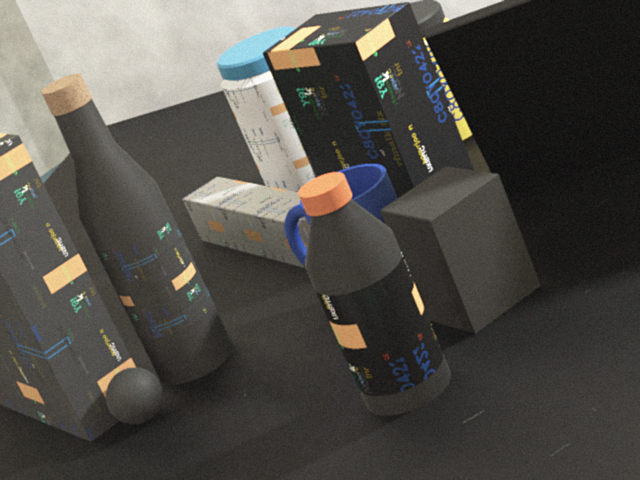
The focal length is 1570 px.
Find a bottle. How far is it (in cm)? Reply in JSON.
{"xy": [138, 243], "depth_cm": 109.2}
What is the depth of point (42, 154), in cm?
414.9
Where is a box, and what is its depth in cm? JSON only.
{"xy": [462, 247], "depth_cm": 101.5}
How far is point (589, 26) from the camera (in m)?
1.04
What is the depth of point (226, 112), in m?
1.69
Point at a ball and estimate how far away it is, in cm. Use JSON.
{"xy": [134, 395], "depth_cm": 108.1}
